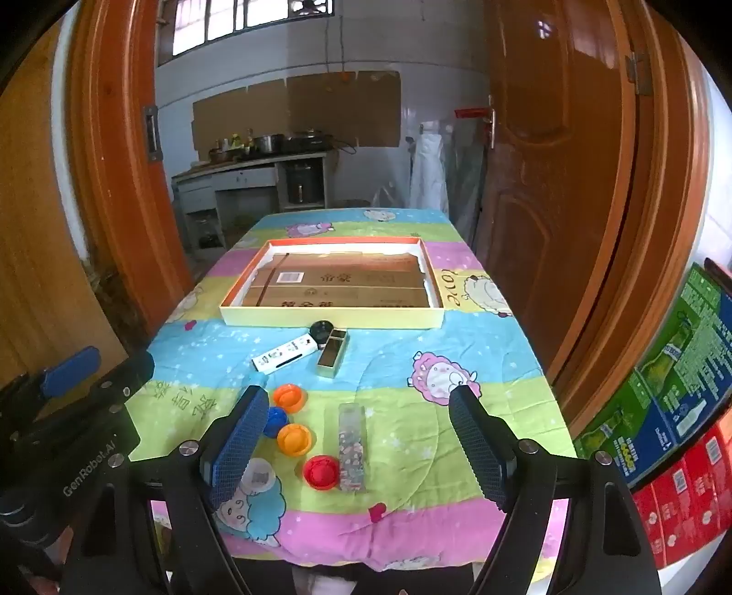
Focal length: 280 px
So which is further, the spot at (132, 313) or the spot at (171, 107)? The spot at (171, 107).
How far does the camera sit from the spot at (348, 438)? 220mm.
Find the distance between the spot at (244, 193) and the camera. 1897mm.
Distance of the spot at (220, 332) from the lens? 358mm.
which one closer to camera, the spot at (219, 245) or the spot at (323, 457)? The spot at (323, 457).
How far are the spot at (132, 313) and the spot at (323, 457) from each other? 347mm.
